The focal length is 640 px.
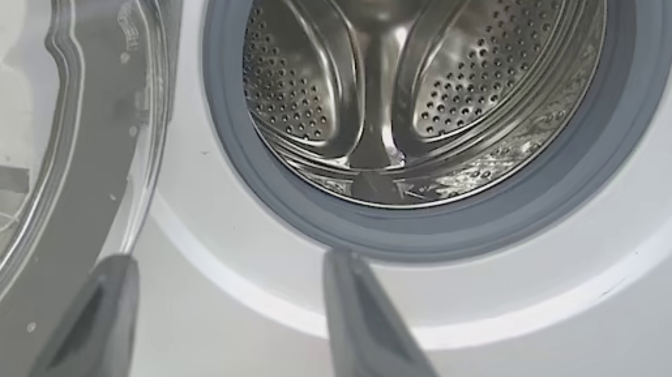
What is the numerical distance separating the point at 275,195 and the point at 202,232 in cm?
7.1

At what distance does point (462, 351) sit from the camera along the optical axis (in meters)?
0.579

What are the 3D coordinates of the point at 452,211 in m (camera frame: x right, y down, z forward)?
(0.097, 0.021, 0.567)

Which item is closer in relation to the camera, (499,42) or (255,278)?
(255,278)

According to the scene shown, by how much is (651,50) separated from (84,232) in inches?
16.08

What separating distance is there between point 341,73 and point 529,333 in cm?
43.7

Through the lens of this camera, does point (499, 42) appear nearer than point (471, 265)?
No

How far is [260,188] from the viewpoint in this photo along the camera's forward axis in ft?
1.722

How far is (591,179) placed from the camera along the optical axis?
531 millimetres

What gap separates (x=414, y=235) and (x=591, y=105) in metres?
0.172

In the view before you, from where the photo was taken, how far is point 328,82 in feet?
2.855

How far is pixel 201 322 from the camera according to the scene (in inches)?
21.96

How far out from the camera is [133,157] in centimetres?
33.2

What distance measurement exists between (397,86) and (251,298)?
43.6cm

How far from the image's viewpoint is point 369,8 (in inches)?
33.07

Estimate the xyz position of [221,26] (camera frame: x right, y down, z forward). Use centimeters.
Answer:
(-8.5, -11.8, 46.8)

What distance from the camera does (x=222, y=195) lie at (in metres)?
0.525

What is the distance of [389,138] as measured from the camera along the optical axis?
0.922m

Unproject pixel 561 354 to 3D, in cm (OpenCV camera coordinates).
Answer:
(19.7, 14.7, 58.3)

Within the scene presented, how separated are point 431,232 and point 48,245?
317mm
